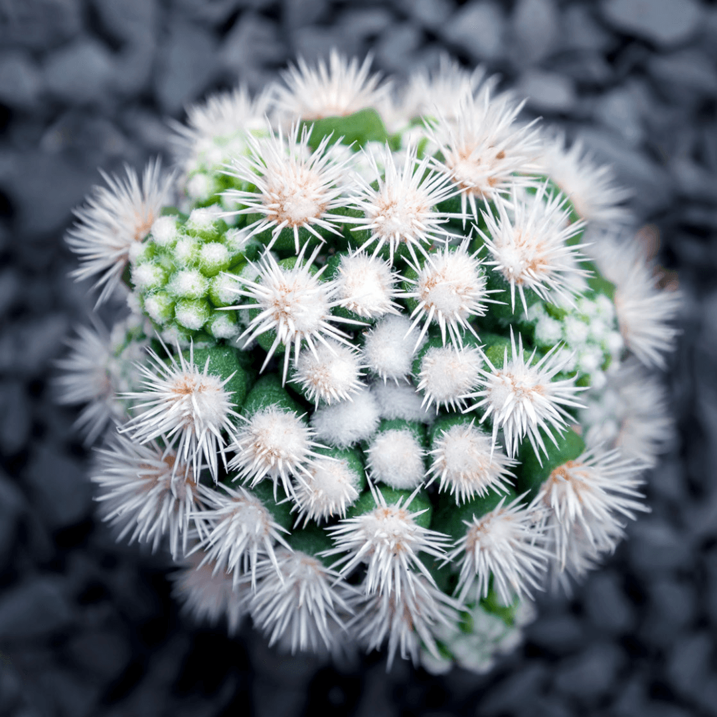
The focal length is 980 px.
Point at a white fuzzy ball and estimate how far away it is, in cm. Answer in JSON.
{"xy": [347, 420], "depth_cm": 7.3}
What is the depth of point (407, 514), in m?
0.073
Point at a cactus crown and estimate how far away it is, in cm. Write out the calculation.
Location: (370, 363)
Edge pixels: (190, 113), (543, 582)
Size in the image = √((543 - 190)² + (582 - 113)²) = 587 px
Physical size ≈ 4.6 cm
Depth = focal length · physical size / size in the image = 980 · 4.6 / 587 = 7.7 cm
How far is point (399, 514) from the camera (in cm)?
7.2
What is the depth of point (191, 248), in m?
0.074
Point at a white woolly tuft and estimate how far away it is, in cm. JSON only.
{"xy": [288, 185], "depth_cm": 7.2}
